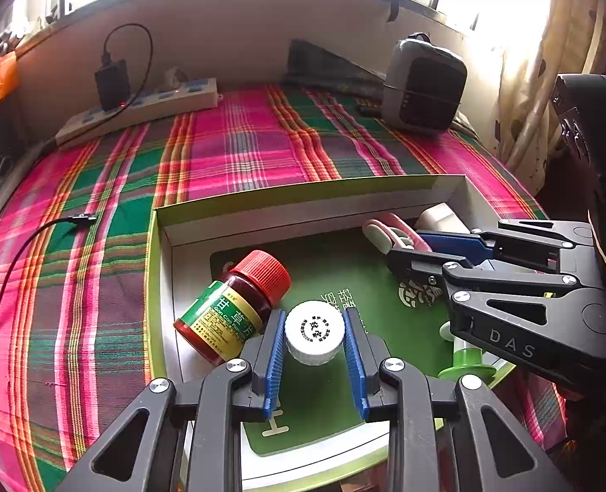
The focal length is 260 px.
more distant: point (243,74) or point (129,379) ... point (243,74)
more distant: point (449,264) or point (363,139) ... point (363,139)
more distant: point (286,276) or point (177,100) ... point (177,100)
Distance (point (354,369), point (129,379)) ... 4.6 inches
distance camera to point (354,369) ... 3.2 inches
